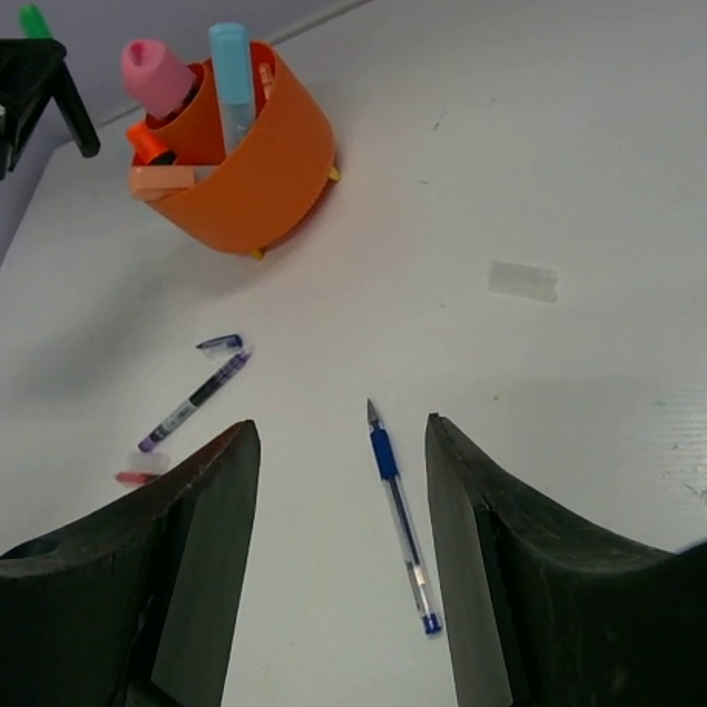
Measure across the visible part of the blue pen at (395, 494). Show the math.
Real span: about 13.6 cm
Endpoints: (369, 400), (433, 633)
Span in the image = sqrt((433 - 369)^2 + (633 - 400)^2) = 242 px
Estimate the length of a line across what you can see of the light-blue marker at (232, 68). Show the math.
Real span: about 7.0 cm
Endpoints: (226, 24), (242, 138)
Span in the image = sqrt((242 - 226)^2 + (138 - 24)^2) = 115 px
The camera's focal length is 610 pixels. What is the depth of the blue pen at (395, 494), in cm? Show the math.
Depth = focal length * real span / span in the image = 610 * 13.6 / 242 = 34.3 cm
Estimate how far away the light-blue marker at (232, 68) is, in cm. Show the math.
Depth = focal length * real span / span in the image = 610 * 7.0 / 115 = 37.1 cm
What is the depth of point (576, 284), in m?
0.33
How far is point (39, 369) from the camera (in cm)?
62.4
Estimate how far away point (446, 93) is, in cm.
46.0
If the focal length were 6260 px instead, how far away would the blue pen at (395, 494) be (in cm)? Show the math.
Depth = focal length * real span / span in the image = 6260 * 13.6 / 242 = 351.8 cm
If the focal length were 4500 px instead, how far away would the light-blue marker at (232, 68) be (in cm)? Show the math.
Depth = focal length * real span / span in the image = 4500 * 7.0 / 115 = 273.9 cm
